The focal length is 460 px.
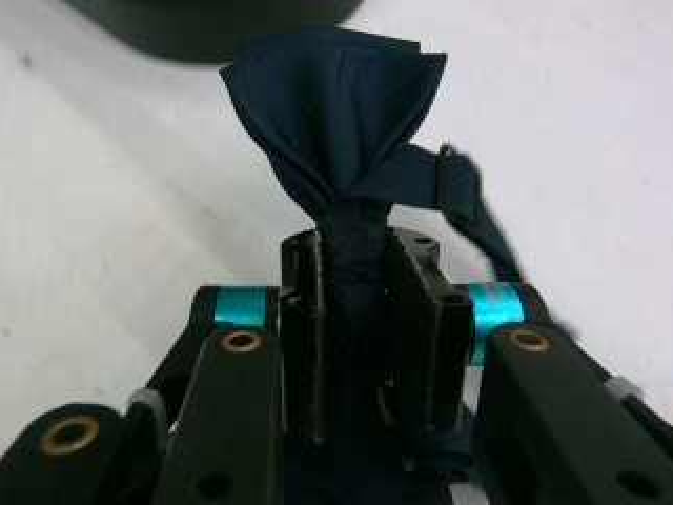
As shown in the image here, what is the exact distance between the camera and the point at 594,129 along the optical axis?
0.195 m

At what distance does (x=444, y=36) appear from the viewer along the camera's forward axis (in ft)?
0.727

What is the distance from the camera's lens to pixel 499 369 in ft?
0.222

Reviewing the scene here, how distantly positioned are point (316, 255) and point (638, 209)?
144 millimetres

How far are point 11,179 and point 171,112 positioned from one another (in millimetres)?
71

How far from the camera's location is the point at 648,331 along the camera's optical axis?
0.504 ft

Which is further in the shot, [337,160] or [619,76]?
[619,76]

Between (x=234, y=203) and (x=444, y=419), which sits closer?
(x=444, y=419)

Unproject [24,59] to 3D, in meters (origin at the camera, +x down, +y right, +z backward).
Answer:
(-0.094, -0.152, -0.211)

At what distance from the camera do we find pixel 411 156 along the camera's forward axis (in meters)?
0.099

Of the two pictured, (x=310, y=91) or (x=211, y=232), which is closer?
(x=310, y=91)

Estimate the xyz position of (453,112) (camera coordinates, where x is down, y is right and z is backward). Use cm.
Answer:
(-6.0, 4.9, -19.8)

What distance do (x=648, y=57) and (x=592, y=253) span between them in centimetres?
11.4

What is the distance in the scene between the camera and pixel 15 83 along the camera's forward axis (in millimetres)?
204

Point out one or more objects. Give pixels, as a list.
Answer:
- dark navy bow tie [337,104]

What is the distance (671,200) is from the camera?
0.587ft

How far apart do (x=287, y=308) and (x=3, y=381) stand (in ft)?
0.395

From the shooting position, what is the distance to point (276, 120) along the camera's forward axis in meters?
0.104
